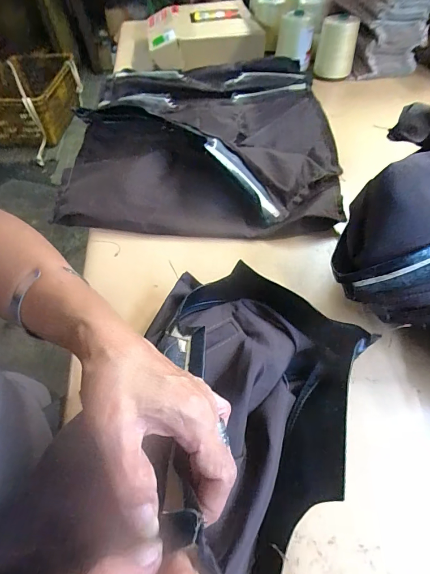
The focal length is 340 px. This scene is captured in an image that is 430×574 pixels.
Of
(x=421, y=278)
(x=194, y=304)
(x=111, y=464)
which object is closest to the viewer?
(x=111, y=464)

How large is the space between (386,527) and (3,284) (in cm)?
35.8

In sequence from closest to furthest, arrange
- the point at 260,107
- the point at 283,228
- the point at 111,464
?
the point at 111,464 < the point at 283,228 < the point at 260,107

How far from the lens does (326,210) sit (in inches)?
18.86

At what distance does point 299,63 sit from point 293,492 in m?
0.839

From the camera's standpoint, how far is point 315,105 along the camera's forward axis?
2.142 feet

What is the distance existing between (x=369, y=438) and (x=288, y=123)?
0.535 meters

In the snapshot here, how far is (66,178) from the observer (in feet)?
1.872

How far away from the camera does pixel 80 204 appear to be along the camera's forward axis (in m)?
0.507

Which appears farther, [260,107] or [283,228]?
[260,107]

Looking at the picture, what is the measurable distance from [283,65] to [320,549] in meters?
0.847

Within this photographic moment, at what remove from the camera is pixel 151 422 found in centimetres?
17.5

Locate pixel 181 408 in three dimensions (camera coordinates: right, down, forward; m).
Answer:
(-0.017, 0.062, 0.174)

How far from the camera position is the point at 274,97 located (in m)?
0.698

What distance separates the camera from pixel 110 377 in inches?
6.93

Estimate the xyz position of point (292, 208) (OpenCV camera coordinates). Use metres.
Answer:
(0.116, -0.117, 0.515)

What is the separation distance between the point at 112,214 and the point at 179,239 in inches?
4.09

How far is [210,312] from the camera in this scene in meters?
0.374

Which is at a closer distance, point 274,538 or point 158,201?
point 274,538

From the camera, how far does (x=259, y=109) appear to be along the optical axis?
67.3 centimetres

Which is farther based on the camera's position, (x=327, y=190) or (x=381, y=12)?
(x=381, y=12)

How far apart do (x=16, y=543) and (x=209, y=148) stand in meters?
0.487

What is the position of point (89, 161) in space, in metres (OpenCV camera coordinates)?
(-0.217, -0.217, 0.593)
